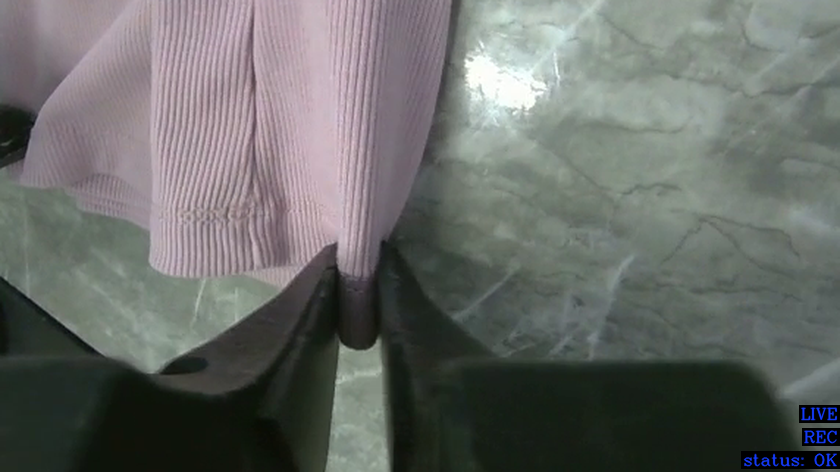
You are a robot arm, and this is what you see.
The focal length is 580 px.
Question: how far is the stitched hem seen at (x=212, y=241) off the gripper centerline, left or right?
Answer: Left 0.040m

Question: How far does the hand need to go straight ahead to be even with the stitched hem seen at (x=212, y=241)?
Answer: 0.006m

